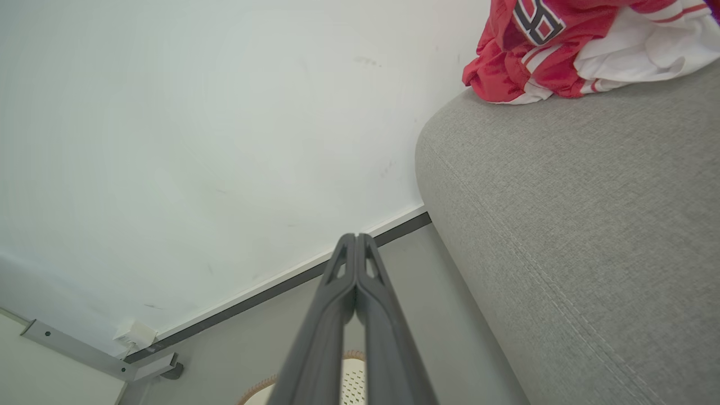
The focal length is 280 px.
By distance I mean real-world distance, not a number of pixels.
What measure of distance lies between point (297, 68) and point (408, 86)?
214mm

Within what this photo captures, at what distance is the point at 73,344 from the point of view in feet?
2.272

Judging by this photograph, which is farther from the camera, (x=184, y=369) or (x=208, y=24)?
(x=184, y=369)

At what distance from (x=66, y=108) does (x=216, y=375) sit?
706 mm

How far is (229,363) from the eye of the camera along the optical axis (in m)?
0.754

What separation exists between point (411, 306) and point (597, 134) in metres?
0.468

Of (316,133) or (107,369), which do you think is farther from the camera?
(107,369)

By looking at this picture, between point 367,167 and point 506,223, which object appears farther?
point 367,167

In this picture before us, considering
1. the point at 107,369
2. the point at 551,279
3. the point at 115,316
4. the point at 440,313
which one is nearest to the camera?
the point at 551,279

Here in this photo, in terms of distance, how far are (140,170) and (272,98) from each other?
33.5 centimetres

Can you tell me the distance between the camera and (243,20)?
17.73 inches

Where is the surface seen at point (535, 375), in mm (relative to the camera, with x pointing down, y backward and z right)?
(117, -208, 137)

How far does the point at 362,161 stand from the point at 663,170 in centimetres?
50.6

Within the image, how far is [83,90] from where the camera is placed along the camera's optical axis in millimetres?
480

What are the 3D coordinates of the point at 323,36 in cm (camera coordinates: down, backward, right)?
(-33.1, -47.6, -6.3)

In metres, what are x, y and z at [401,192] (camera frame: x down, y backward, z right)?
(-0.081, -0.686, 0.105)

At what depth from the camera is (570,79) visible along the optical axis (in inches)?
9.77

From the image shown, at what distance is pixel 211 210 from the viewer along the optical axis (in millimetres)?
660

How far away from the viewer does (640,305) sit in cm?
14.7

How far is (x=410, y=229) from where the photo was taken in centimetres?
75.0

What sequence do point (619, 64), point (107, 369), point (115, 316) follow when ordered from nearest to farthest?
point (619, 64) < point (107, 369) < point (115, 316)

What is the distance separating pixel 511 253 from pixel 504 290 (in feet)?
0.108

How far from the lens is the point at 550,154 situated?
9.23 inches
